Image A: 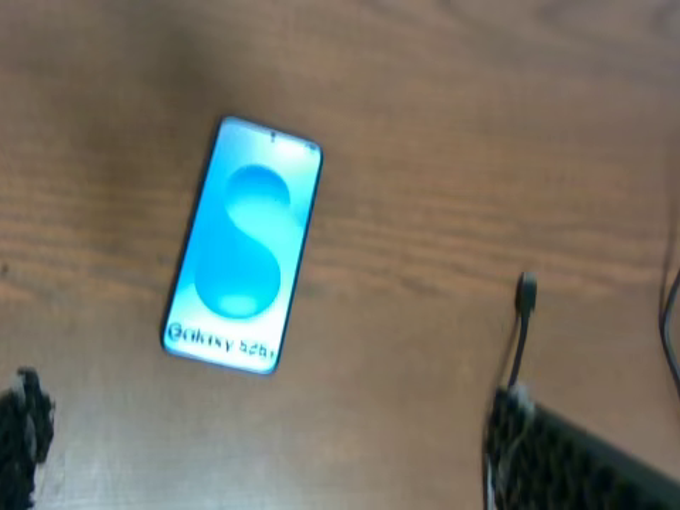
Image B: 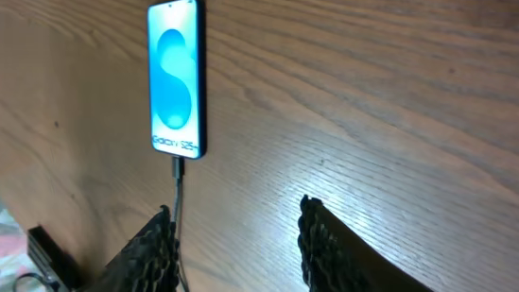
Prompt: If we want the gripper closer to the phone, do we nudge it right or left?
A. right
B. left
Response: B. left

